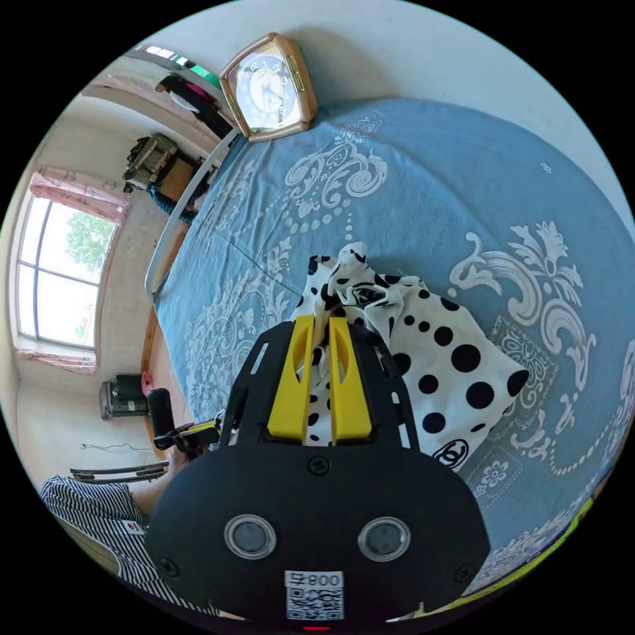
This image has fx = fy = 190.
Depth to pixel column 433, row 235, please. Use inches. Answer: 9.9 inches.
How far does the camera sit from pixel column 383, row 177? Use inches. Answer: 12.1 inches.
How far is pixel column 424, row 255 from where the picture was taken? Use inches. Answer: 10.2 inches.
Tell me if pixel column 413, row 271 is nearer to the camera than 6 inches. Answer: Nope.
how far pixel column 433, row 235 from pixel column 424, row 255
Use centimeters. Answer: 4.2 centimeters.
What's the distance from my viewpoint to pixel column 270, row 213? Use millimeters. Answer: 468 millimeters.
